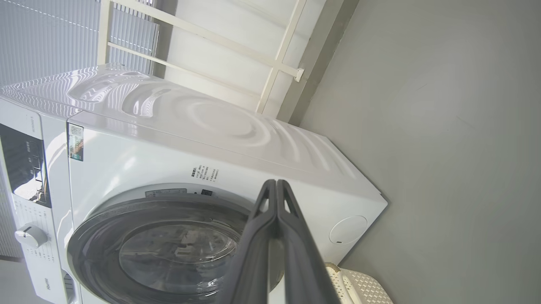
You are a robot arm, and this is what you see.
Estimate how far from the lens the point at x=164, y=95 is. 548 mm
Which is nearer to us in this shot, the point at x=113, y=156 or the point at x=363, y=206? the point at x=113, y=156
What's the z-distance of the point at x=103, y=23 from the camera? 817 mm
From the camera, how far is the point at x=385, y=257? 485 mm
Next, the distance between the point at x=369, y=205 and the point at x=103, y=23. 1173 mm
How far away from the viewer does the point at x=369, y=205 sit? 490 mm
